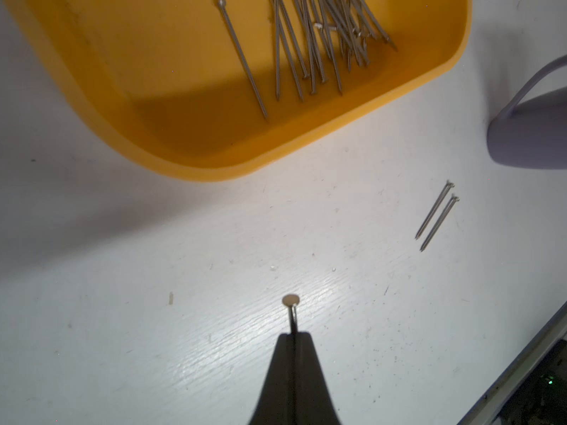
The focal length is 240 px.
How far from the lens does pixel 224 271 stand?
175 mm

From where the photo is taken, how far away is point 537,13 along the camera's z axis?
0.303m

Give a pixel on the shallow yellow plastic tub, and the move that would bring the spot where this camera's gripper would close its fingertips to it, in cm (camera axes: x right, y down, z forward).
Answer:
[183,73], offset (-7.0, -13.2, 6.0)

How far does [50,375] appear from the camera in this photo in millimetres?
144

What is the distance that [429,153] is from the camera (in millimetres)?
243

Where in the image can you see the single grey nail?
[291,300]

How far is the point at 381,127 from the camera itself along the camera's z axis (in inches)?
8.59

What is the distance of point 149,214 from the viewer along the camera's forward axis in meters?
0.156

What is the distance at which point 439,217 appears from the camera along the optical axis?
254mm

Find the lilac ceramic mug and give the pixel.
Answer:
(551, 128)

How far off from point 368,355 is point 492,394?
0.247 meters

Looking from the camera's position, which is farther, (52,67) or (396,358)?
(396,358)

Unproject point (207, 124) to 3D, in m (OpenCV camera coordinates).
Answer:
(-0.051, -0.055, 0.163)

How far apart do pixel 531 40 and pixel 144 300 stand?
52.9 centimetres

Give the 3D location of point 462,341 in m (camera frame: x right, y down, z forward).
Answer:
(0.221, 0.149, 0.281)

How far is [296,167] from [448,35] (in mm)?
142

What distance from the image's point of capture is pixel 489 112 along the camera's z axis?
27.7 cm

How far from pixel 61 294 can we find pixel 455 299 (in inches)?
14.11

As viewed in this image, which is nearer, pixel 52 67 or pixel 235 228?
pixel 52 67

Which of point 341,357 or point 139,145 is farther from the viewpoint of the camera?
point 341,357
